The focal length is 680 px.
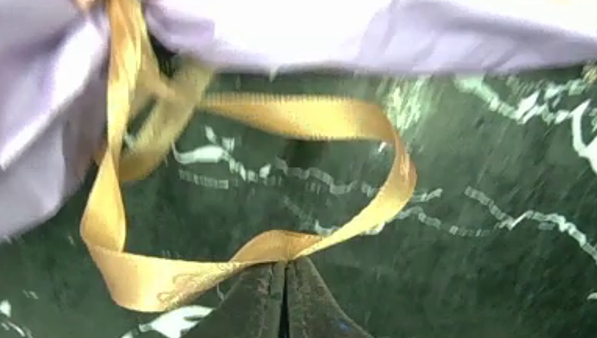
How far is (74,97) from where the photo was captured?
0.477 ft

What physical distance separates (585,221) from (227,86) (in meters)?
0.13

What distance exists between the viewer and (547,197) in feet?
0.73

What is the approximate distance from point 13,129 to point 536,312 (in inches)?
6.89

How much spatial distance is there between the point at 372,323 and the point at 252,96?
0.08m

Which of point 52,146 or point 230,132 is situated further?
point 230,132

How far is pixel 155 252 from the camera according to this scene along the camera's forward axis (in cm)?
21.1

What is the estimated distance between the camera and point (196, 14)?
5.90 inches

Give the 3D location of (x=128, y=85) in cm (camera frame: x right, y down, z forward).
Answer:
(-3.9, -1.9, 15.4)

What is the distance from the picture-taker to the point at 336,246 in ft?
0.72

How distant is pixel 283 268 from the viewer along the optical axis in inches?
5.17

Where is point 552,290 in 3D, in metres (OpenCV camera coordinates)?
(0.086, 0.041, 0.228)

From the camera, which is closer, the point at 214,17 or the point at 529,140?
the point at 214,17

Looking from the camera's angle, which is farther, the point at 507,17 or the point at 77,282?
the point at 77,282

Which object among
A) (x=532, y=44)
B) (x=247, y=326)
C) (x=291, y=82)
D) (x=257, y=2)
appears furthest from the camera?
(x=291, y=82)

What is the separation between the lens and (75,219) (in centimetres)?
20.8

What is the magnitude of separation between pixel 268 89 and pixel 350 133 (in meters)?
0.03

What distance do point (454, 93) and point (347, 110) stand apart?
0.04 metres

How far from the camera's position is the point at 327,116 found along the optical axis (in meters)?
0.21

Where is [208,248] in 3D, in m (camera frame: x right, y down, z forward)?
(-0.029, 0.025, 0.213)

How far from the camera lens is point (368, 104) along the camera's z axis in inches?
8.13

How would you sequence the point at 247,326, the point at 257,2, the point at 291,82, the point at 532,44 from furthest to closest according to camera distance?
the point at 291,82 > the point at 532,44 > the point at 257,2 > the point at 247,326
